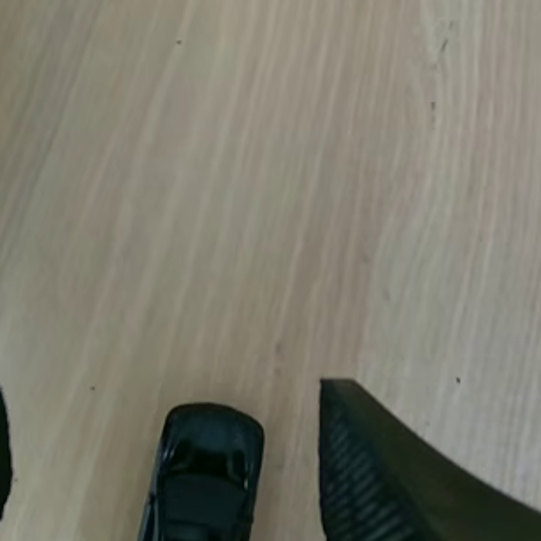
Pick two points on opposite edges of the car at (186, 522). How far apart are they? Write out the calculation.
True size ≈ 2.6 cm
Edge pixels: (143, 515), (248, 534)
Size in the image = √((248 - 143)² + (534 - 515)²) = 107 px
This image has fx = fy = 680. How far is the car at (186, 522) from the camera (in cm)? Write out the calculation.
Distance = focal length · true size / size in the image = 680 · 2.6 / 107 = 16.5 cm
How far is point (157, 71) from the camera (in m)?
0.220
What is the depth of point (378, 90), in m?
0.222
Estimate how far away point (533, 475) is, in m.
0.191
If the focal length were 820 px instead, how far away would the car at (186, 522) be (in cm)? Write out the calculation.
Distance = focal length · true size / size in the image = 820 · 2.6 / 107 = 19.9 cm
